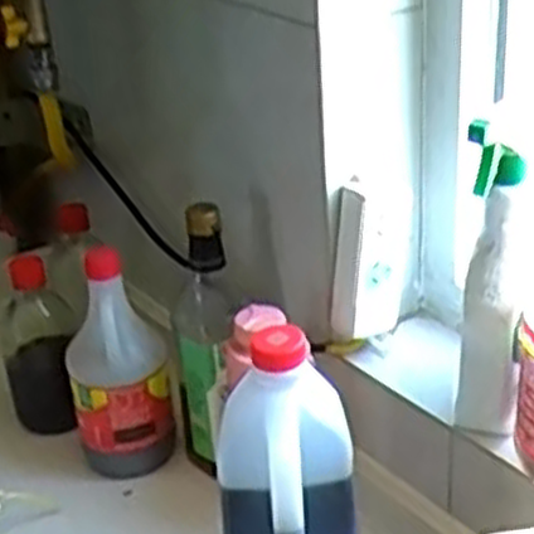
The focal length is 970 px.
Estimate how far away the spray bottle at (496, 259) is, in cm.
68.6
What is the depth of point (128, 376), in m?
0.835
